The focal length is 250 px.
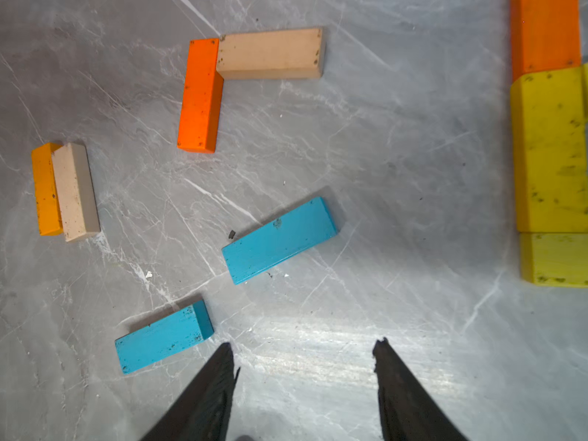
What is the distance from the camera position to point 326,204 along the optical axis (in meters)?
0.193

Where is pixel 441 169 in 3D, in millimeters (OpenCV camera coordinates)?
(104, -34, 168)

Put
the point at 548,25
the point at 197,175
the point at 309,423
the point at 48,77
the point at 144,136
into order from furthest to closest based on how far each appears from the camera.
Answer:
the point at 48,77, the point at 144,136, the point at 197,175, the point at 309,423, the point at 548,25

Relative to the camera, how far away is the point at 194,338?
0.680 feet

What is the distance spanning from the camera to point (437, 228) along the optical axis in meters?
0.168

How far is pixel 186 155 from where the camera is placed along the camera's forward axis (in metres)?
0.232

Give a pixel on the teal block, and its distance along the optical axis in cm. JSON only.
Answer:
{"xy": [280, 240], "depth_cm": 18.7}

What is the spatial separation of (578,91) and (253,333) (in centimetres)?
26.3

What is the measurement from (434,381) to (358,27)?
248 millimetres

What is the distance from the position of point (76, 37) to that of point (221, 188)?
0.814 ft

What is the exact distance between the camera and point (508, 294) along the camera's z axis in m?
0.155

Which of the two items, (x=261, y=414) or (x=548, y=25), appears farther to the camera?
(x=261, y=414)

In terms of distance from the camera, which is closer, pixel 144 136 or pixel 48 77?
pixel 144 136

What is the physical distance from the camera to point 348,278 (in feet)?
0.610

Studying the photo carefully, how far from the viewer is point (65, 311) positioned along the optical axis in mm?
272

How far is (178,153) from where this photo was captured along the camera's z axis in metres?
0.235

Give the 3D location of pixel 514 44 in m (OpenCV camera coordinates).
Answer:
(0.144, -0.107, 0.152)

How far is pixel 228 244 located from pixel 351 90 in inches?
6.09
